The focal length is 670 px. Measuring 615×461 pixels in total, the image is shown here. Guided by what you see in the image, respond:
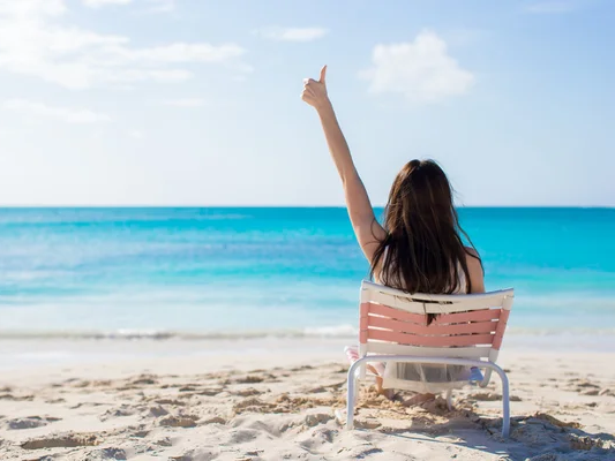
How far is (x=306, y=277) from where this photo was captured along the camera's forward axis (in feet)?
62.2

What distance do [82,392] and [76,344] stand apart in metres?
3.58

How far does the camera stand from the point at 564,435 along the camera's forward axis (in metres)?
3.47

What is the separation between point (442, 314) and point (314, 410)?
128 centimetres

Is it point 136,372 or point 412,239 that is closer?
point 412,239

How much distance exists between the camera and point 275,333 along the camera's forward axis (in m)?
9.55

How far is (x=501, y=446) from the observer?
3.24m

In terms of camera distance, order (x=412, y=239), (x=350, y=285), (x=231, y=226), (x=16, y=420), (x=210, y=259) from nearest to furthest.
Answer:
1. (x=412, y=239)
2. (x=16, y=420)
3. (x=350, y=285)
4. (x=210, y=259)
5. (x=231, y=226)

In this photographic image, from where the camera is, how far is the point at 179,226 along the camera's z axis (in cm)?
5169

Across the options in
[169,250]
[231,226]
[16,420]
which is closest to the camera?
[16,420]

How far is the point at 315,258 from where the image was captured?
2561cm

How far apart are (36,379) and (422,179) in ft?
14.5

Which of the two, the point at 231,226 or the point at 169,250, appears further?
the point at 231,226

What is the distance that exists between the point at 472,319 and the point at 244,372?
10.8ft

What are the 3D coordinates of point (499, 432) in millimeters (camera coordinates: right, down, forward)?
(996, 1053, 3467)

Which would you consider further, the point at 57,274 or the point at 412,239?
the point at 57,274

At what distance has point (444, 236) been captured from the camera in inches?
128

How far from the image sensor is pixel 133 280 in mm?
18253

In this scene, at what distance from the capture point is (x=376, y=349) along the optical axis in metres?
3.43

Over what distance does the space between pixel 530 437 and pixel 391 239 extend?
124cm

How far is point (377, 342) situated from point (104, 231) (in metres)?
44.0

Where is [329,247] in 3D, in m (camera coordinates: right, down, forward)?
(1.05, 0.80, 31.89)

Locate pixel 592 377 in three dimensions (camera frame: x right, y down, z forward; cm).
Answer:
(263, 136, 616)
